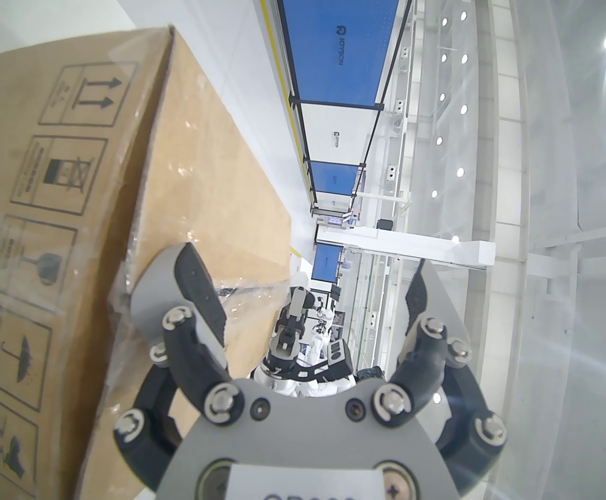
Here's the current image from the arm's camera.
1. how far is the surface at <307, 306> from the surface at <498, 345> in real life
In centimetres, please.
538.0 cm
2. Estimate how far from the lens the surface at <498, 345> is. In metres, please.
4.048 m
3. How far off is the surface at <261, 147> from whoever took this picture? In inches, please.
88.1 in
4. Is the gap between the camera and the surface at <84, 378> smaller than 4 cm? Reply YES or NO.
NO
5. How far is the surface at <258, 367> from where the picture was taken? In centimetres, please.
39.9 cm
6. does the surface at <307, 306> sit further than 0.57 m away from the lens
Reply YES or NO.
NO
